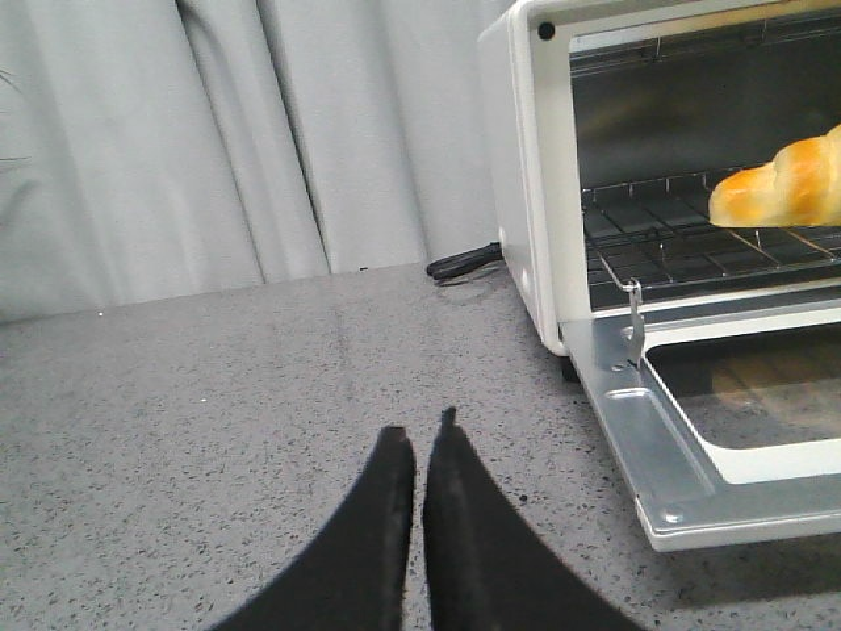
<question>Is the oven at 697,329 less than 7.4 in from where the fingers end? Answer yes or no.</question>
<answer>no</answer>
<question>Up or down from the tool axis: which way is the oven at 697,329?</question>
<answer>down</answer>
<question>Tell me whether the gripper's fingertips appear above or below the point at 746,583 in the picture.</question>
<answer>above</answer>
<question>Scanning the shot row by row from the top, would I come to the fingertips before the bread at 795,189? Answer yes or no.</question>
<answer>no</answer>
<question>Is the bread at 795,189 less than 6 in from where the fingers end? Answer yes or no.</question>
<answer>no</answer>
